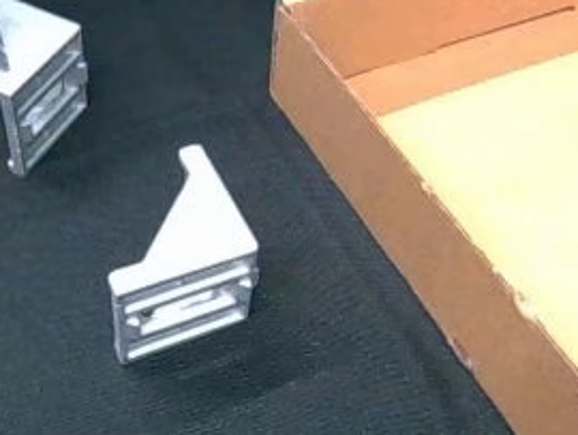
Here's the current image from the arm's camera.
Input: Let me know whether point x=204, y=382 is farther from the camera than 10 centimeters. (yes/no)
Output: Yes
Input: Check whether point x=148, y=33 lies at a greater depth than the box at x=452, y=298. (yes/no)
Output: Yes
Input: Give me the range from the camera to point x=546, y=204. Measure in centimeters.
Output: ~28.1 centimeters
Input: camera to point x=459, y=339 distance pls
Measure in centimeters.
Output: ~23.8 centimeters
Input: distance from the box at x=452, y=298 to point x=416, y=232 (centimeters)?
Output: ~2.1 centimeters
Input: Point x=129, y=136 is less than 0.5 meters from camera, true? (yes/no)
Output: Yes
